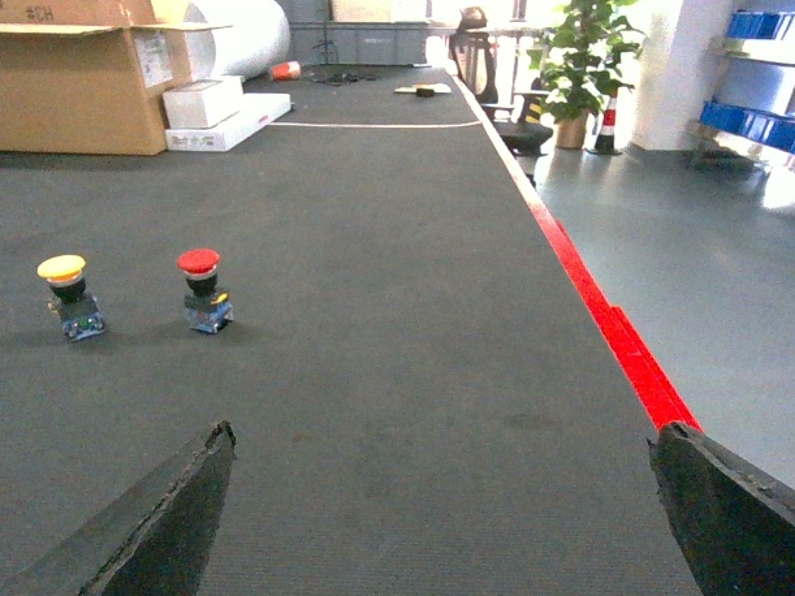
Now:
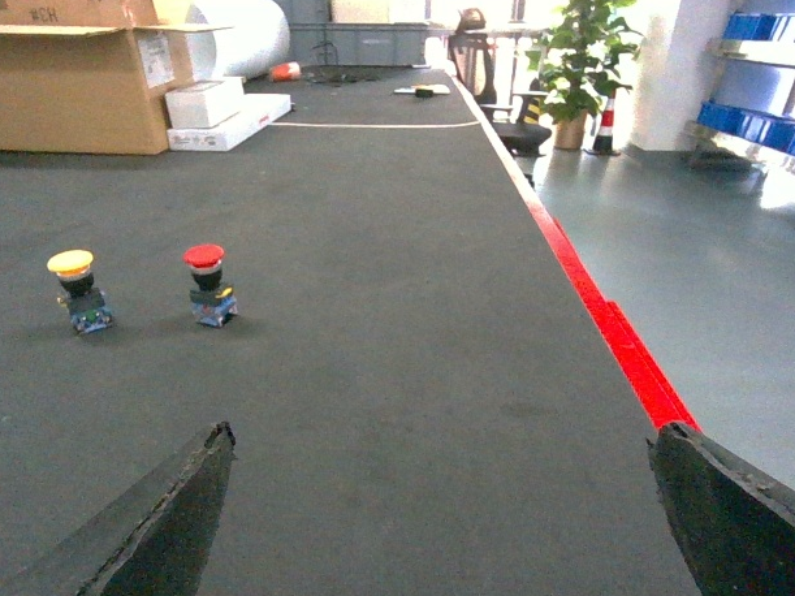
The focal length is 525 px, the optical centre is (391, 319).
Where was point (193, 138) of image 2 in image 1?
[191, 139]
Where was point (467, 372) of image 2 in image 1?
[469, 381]
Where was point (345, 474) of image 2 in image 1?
[342, 489]
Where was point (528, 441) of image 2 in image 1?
[532, 455]
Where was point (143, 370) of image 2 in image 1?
[135, 379]
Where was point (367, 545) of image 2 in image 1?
[365, 567]
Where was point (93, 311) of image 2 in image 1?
[85, 317]
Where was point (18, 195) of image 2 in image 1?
[13, 197]
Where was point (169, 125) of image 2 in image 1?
[167, 125]
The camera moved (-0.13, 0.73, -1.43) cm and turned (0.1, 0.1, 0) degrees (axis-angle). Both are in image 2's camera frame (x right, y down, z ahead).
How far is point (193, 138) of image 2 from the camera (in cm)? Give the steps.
In image 1: (191, 139)
Lens distortion: small
Without the rotation = (191, 139) rotated by (-0.1, -0.1, 0) degrees = (190, 140)
Parallax in x = 190 − 193 = -3 px, too small to triangulate
Estimated depth ≈ 118.6 cm
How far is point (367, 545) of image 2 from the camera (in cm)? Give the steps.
In image 1: (365, 567)
Lens distortion: small
Without the rotation = (365, 567) rotated by (-0.1, -0.1, 0) degrees = (364, 568)
Parallax in y = 568 − 545 = 23 px
Pixels from centre = 568 − 319 = 249 px
Depth = (focal length × move down − pixels from centre × move ahead) / parallax = (525 × 0.73 − 249 × (-1.43)) / 23 = (383.25 − (-356.07)) / 23 = 739.32 / 23 = 32.1 cm
